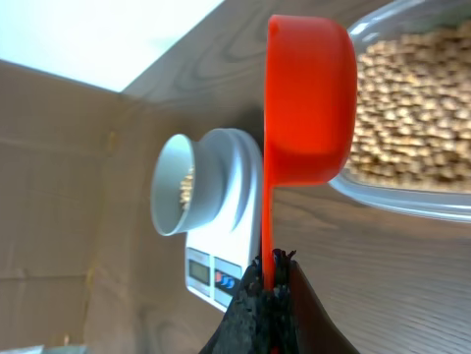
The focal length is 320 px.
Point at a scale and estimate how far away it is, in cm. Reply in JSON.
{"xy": [221, 217], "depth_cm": 36.9}
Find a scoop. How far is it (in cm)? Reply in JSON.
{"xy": [310, 53], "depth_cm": 10.2}
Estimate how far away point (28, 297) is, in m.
0.935
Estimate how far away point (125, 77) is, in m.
0.934
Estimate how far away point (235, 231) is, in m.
0.365
